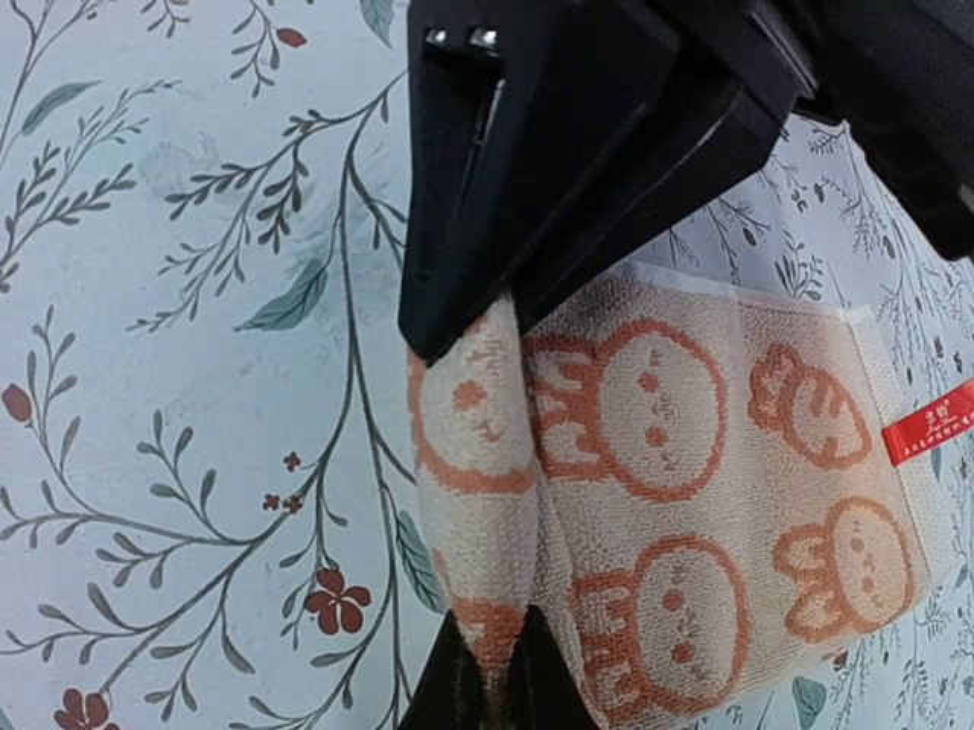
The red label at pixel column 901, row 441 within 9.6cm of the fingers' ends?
No.
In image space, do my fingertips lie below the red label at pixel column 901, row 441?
Yes.
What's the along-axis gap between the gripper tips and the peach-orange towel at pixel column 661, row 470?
4.9cm.
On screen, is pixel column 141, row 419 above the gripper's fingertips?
Yes.
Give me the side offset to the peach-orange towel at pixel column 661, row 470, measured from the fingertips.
Right: 4.7cm.
